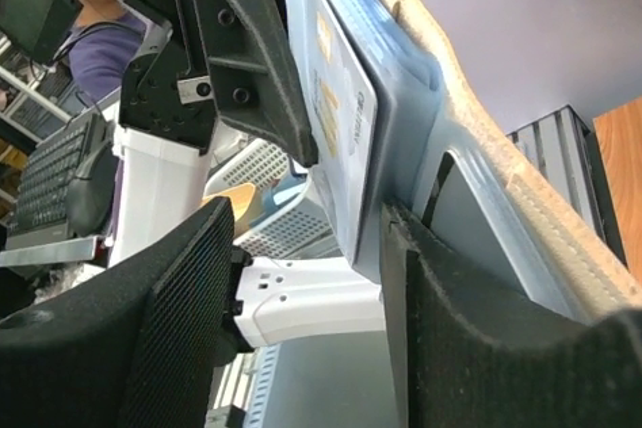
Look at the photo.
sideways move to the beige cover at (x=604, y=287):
2 in right
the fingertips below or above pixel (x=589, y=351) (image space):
above
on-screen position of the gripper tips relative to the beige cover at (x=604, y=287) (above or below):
above
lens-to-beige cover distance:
3 in
